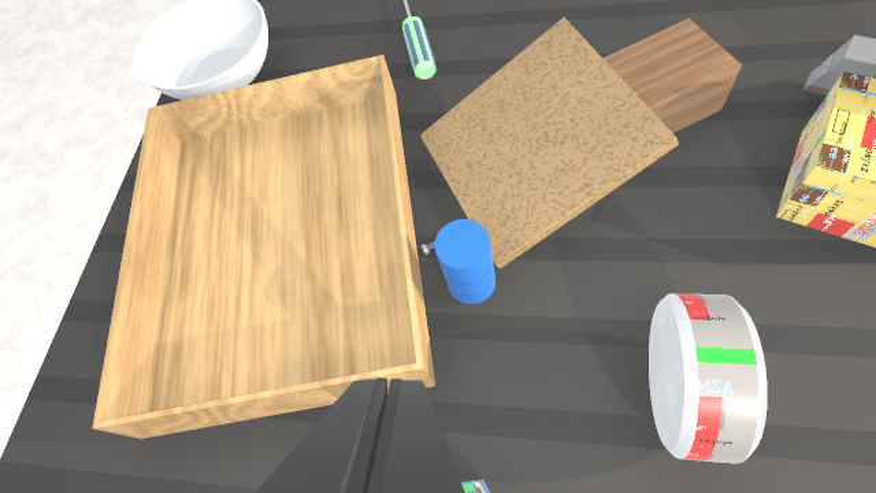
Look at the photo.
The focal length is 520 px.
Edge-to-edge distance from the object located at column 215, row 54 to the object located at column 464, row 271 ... 9.9 inches
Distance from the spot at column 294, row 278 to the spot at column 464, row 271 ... 5.6 inches
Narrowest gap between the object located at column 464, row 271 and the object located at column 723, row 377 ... 3.9 inches
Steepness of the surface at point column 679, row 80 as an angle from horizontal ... 0 deg
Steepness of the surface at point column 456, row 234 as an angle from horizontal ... 0 deg
